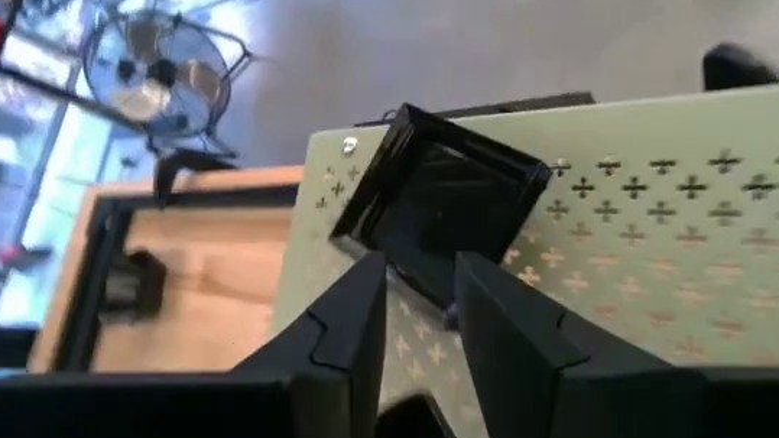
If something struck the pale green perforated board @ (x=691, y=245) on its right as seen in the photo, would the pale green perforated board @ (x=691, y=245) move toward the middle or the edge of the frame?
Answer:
the middle
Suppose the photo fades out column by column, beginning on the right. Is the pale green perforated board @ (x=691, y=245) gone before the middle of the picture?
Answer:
yes
